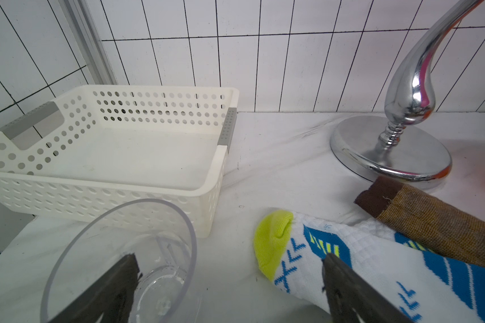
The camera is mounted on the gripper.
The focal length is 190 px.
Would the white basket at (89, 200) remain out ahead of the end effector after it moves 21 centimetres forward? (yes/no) no
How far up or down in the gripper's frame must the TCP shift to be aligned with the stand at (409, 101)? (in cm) The up/down move of the end effector in its own frame that lines it up with the stand at (409, 101) is 3.6 centimetres up.
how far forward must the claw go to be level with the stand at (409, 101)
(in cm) About 17.5 centimetres, forward only.
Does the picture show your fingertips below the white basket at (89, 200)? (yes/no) Yes.
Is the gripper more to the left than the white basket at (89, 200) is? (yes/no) no
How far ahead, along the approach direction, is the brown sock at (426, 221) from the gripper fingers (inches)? 2.7 inches more.
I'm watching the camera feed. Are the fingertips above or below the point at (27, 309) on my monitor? The fingertips appear above the point at (27, 309) in the picture.
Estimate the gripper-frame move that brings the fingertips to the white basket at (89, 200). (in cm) You'd move 13.0 centimetres left, 3.4 centimetres down and 8.5 centimetres forward.
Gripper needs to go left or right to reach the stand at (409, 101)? Easy: right.
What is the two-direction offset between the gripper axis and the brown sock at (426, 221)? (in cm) The alignment correction needed for the brown sock at (426, 221) in gripper coordinates is 18.7 centimetres right and 4.4 centimetres down.
